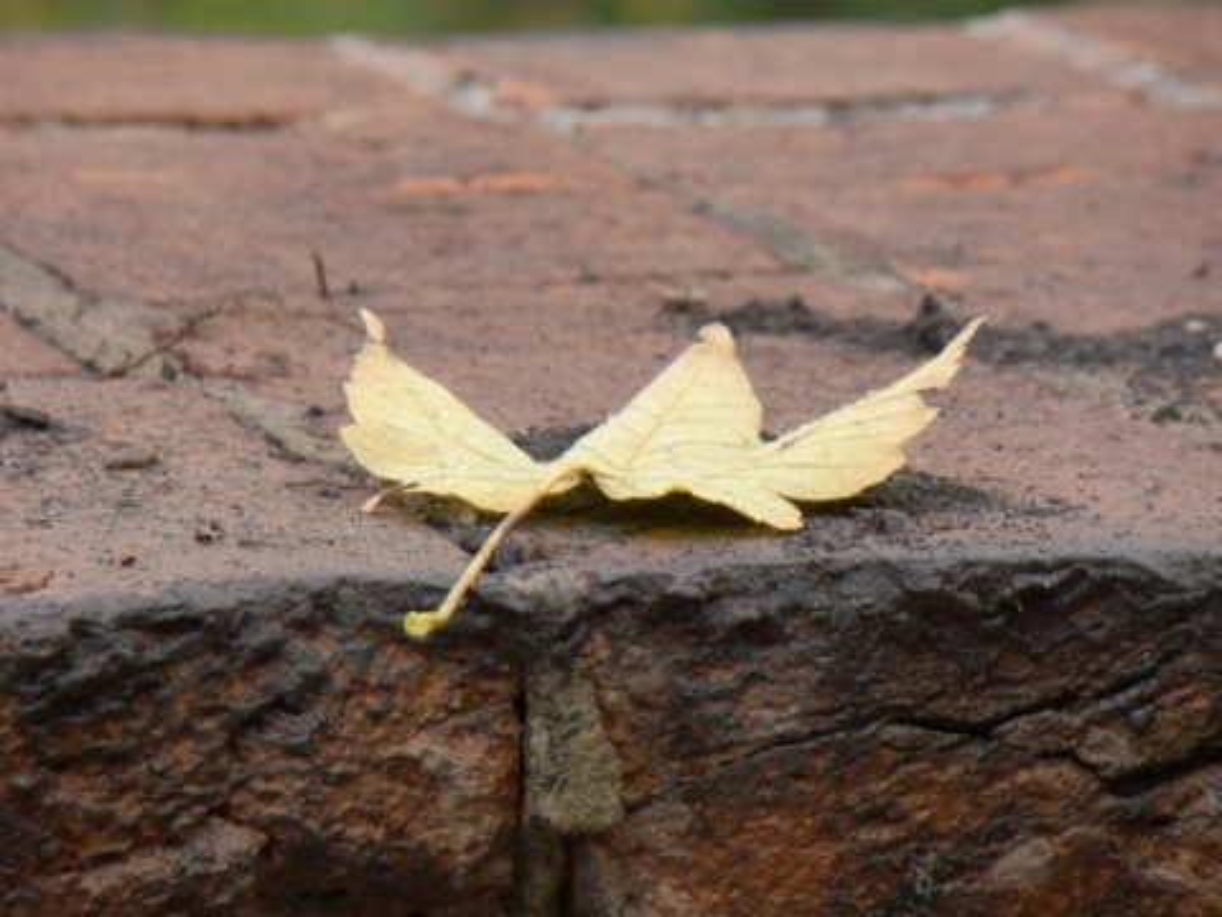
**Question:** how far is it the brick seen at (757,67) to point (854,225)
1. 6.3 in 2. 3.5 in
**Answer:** 1. 6.3 in

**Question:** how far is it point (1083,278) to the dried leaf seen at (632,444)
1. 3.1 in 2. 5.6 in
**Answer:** 2. 5.6 in

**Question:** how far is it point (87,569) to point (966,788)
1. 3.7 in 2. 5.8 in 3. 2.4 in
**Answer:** 1. 3.7 in

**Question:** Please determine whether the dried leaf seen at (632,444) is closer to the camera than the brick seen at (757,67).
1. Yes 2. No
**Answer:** 1. Yes

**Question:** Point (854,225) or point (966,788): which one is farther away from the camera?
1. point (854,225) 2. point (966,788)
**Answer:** 1. point (854,225)

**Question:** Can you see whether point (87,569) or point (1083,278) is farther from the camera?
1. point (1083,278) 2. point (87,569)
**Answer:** 1. point (1083,278)

